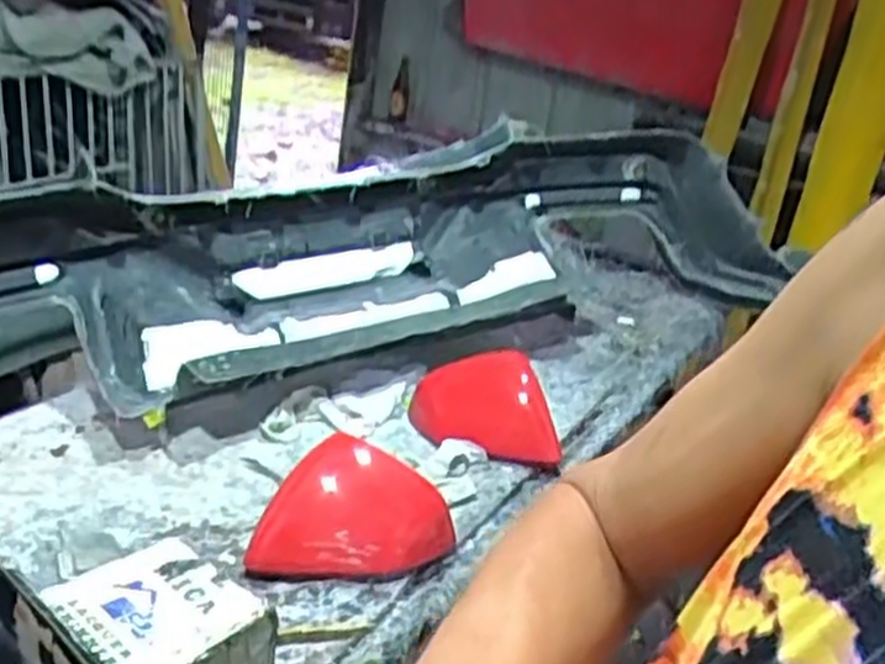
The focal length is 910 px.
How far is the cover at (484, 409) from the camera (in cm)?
131.0
